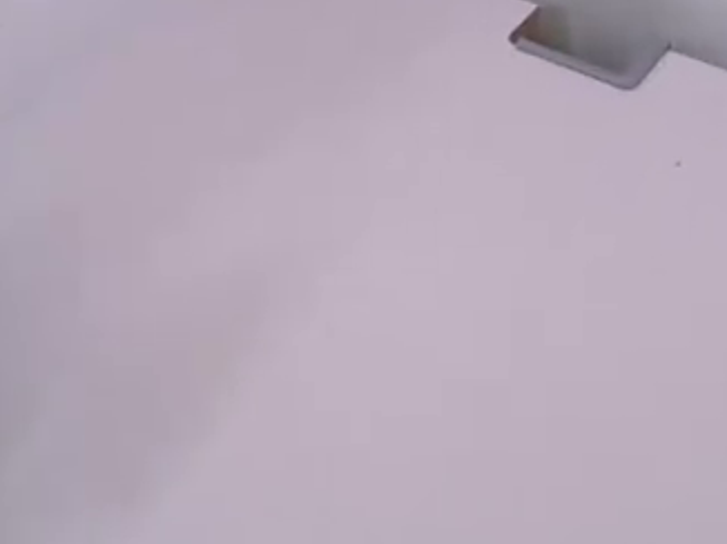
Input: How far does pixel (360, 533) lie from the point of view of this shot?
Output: 26.7 cm
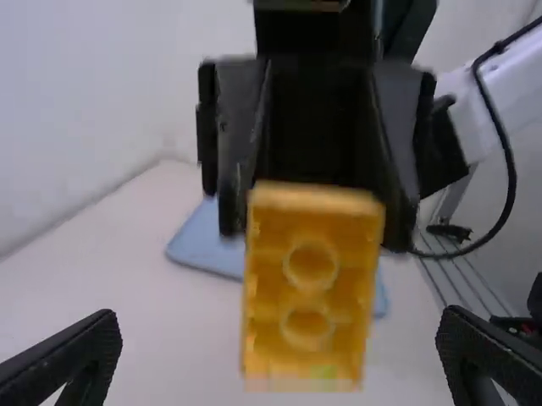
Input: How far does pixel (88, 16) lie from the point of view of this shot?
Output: 51.9 cm
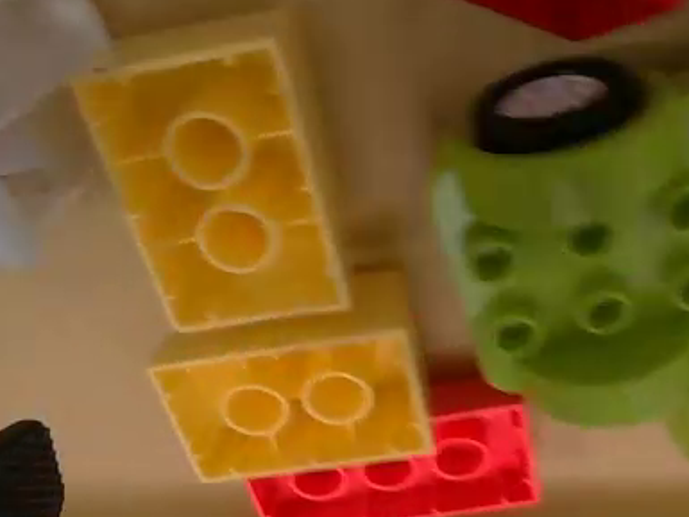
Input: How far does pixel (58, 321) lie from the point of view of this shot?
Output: 16.1 cm
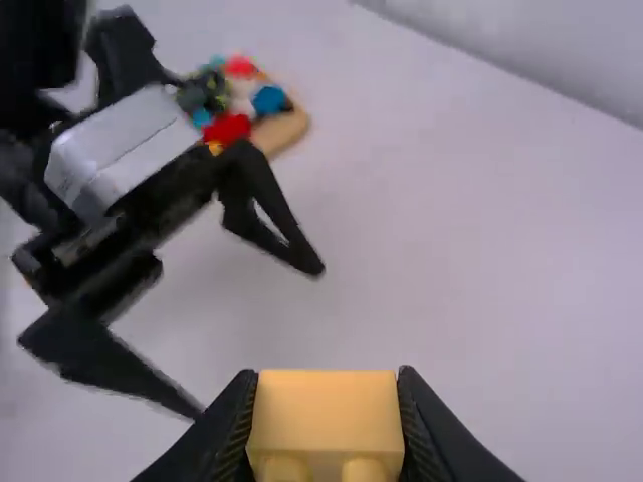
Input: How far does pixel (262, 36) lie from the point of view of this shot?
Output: 67.1 cm
